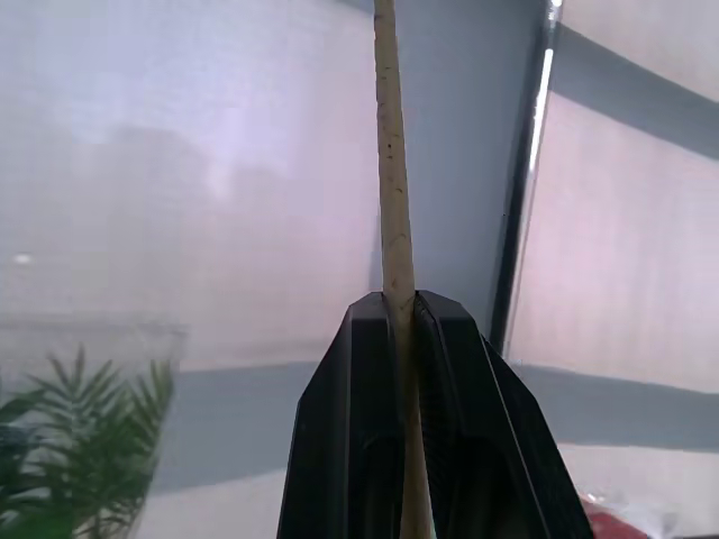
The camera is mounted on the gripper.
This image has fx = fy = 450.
point (503, 412) depth = 6.2 centimetres
point (510, 403) z distance from camera = 6.4 centimetres
point (458, 505) distance to camera = 6.3 centimetres
point (393, 392) distance to camera = 6.2 centimetres
lens-to-point (471, 399) distance = 6.3 centimetres
point (443, 337) depth from viewpoint = 7.1 centimetres
point (538, 447) camera distance = 6.1 centimetres
